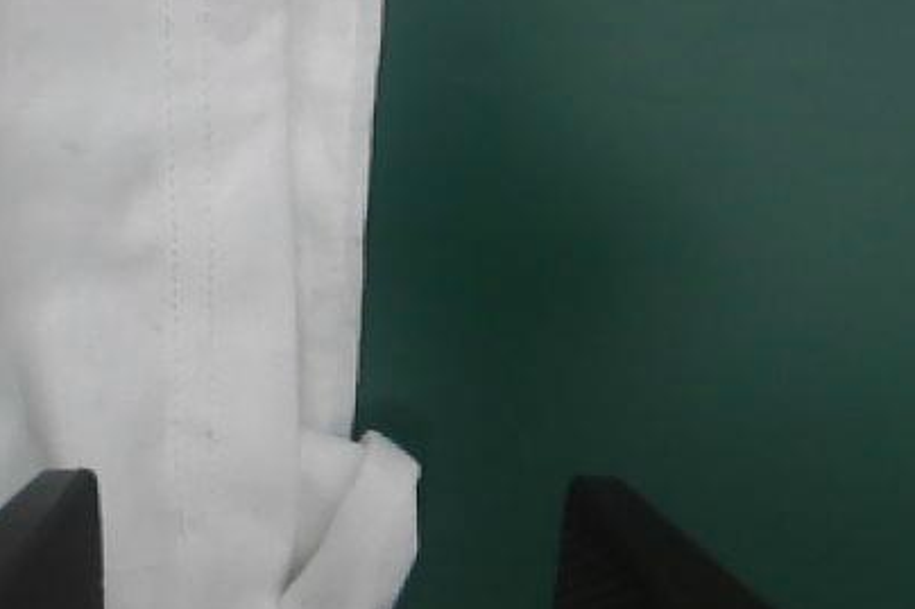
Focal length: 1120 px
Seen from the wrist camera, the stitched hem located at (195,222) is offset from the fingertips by 22mm left.
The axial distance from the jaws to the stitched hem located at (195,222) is 78mm.
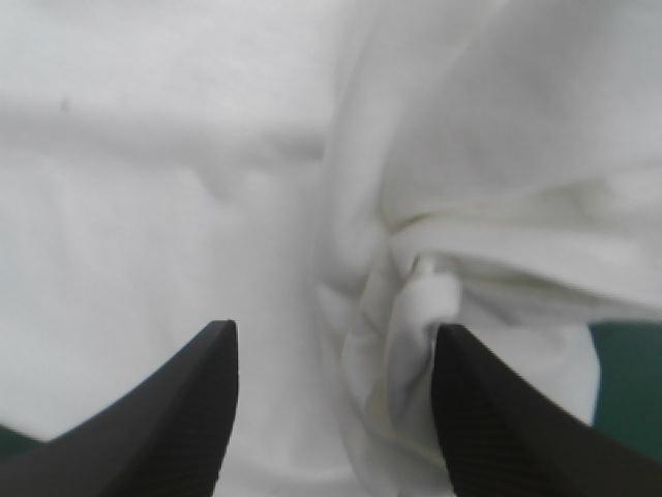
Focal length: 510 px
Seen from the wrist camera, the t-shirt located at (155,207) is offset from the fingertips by 62mm left.
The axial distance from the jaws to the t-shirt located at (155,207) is 66mm.
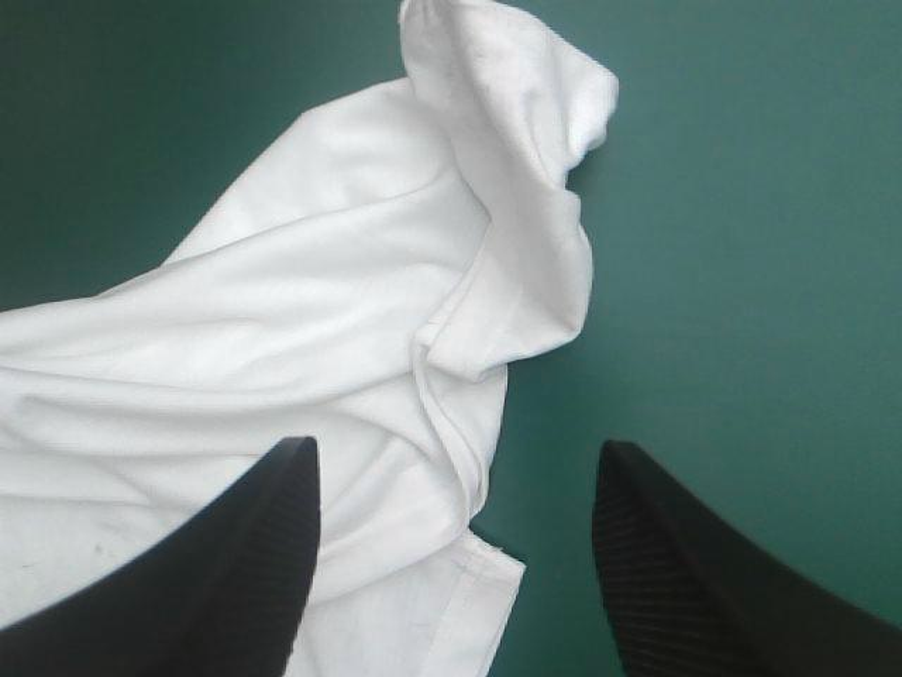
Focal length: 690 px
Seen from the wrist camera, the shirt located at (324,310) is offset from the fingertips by 56mm left.
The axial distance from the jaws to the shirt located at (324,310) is 179mm.
